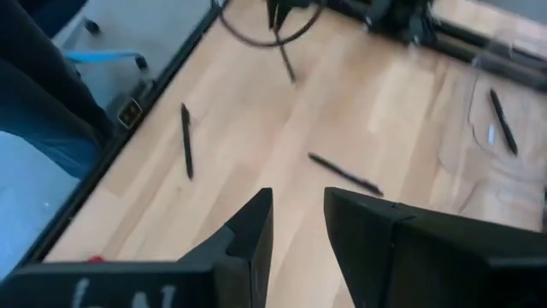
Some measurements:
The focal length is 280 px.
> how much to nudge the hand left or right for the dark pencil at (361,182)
right: 5.7 inches
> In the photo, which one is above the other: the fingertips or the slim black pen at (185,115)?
the slim black pen at (185,115)
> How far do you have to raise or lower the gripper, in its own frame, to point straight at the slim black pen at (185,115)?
down: 2.3 inches
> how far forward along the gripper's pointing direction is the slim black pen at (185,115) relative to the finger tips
~15.8 inches
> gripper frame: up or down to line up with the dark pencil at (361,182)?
down
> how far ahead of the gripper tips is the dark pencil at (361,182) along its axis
~13.4 inches
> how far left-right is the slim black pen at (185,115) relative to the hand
left: 6.8 inches
